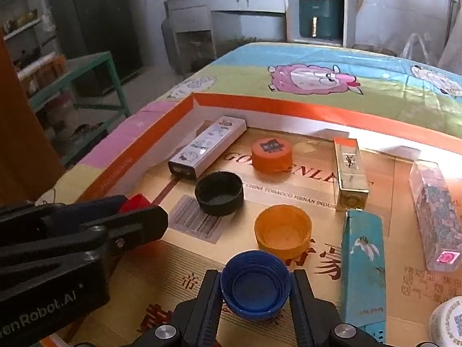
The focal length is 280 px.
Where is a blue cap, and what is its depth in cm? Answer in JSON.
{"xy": [254, 280], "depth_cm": 11.8}
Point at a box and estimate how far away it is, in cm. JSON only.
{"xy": [443, 239], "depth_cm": 12.4}
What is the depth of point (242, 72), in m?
0.359
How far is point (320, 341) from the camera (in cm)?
7.2
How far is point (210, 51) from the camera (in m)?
1.692
